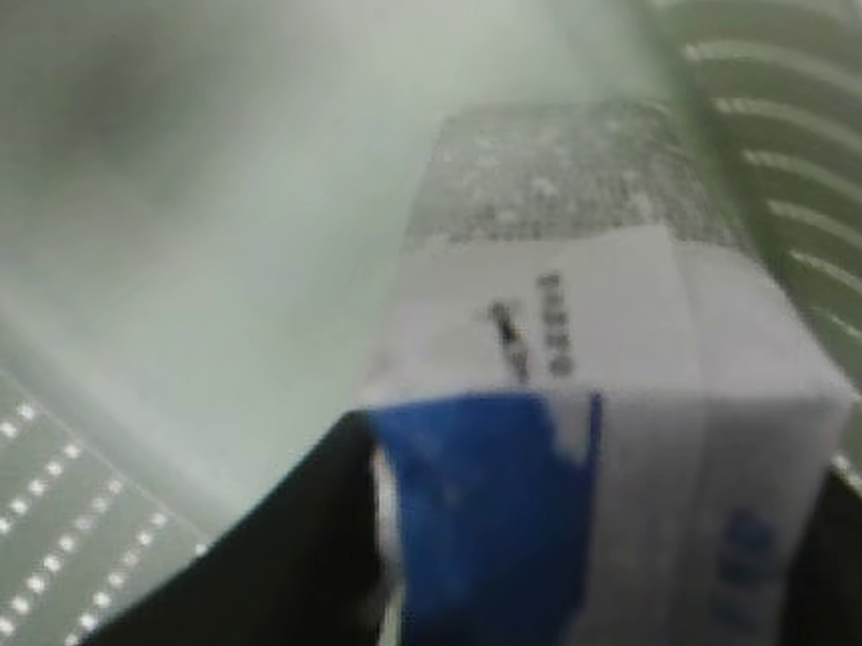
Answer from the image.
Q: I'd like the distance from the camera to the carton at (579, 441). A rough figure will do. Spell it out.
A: Three inches
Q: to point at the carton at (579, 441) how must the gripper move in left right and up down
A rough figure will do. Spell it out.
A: Right: zero inches, then up: one inch
